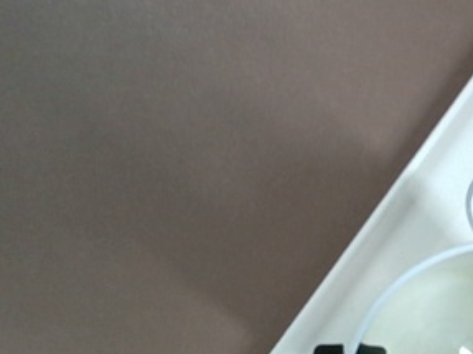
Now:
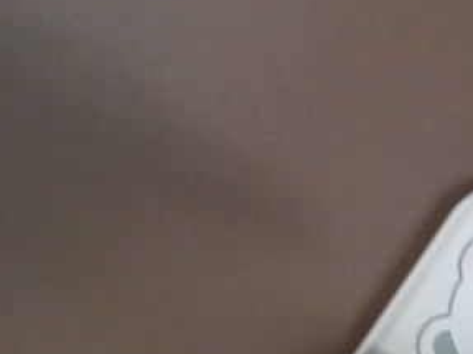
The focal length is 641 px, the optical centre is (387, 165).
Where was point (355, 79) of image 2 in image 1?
out of view
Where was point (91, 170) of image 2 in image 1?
out of view
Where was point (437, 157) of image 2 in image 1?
out of view
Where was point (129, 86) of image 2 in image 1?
out of view
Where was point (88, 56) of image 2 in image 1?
out of view
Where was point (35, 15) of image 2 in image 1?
out of view
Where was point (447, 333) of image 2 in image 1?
out of view
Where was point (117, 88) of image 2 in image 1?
out of view
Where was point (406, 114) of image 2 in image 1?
out of view
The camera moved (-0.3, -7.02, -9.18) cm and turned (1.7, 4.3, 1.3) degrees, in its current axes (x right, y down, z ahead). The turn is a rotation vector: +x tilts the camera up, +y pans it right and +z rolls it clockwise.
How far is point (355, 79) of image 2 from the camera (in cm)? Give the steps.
Match in image 1: out of view, so can't triangulate
Estimated depth ~ 32.0 cm
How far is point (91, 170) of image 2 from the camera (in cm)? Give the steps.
Match in image 1: out of view, so can't triangulate
Estimated depth ~ 30.7 cm
